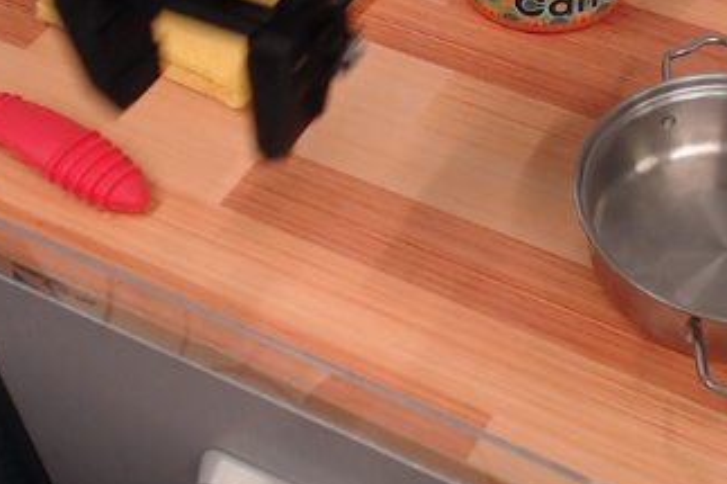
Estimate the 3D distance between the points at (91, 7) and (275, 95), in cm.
6.1
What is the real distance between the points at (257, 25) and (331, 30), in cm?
2.1
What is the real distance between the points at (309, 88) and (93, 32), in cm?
6.3
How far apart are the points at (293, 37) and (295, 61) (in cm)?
0.8
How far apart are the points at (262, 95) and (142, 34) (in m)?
0.063
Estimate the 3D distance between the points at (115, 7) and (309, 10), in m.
0.075
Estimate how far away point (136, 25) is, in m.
0.411
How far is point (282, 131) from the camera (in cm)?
38.3
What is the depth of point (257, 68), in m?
0.368
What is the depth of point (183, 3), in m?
0.379
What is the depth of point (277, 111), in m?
0.377
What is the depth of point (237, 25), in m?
0.375
